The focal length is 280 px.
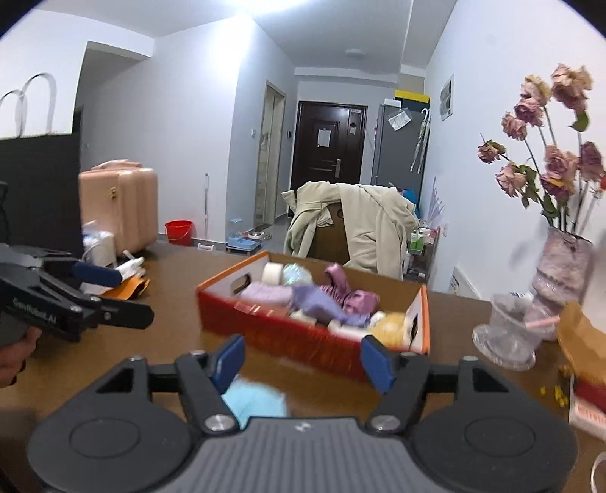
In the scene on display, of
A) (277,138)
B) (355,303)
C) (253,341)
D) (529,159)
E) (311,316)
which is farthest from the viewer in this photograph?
(277,138)

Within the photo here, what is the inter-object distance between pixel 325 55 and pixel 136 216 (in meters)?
4.015

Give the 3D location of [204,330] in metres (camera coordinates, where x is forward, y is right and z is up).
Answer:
(0.420, -0.159, -0.089)

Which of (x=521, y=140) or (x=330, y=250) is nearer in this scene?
(x=521, y=140)

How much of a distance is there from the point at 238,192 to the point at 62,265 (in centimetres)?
308.1

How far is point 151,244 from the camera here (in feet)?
2.347

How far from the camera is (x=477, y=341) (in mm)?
444

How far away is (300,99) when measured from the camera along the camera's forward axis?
4.194m

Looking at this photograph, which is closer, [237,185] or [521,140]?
[521,140]

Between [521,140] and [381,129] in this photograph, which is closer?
[521,140]

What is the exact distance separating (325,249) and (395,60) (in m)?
3.503

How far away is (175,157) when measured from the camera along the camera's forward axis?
2.759 m

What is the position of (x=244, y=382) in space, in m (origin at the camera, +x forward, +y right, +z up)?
(0.329, -0.075, -0.136)

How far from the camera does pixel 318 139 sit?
4418mm

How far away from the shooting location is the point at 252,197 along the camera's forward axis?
11.419 ft

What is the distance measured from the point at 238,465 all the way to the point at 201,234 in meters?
3.236

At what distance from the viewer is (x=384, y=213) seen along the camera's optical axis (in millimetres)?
1101

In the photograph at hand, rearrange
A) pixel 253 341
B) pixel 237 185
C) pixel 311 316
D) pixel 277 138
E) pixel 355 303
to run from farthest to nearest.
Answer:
1. pixel 277 138
2. pixel 237 185
3. pixel 355 303
4. pixel 311 316
5. pixel 253 341

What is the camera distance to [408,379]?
0.078 m

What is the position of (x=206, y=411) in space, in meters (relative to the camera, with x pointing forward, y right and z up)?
(0.061, -0.024, -0.034)

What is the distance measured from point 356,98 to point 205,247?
3.425m

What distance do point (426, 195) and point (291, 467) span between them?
2.789 metres

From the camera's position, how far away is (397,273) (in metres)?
1.110
